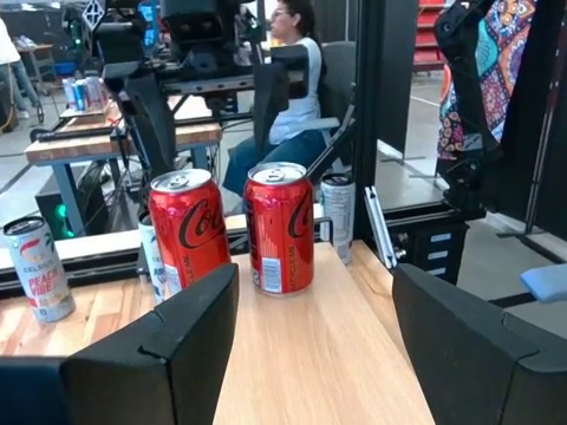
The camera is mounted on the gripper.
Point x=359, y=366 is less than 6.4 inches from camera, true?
nope
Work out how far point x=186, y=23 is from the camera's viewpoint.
12.2 inches
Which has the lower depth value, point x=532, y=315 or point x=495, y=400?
point x=495, y=400
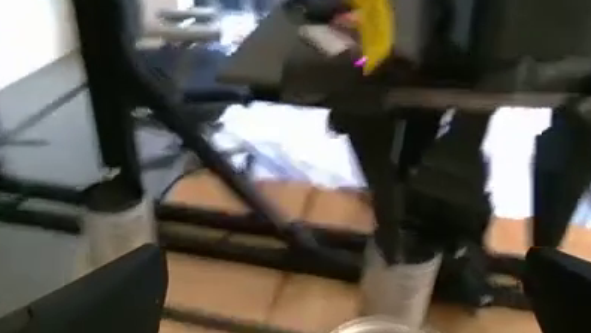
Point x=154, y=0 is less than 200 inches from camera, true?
yep
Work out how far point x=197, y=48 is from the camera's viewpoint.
66.7 inches
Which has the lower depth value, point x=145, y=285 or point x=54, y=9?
point x=145, y=285
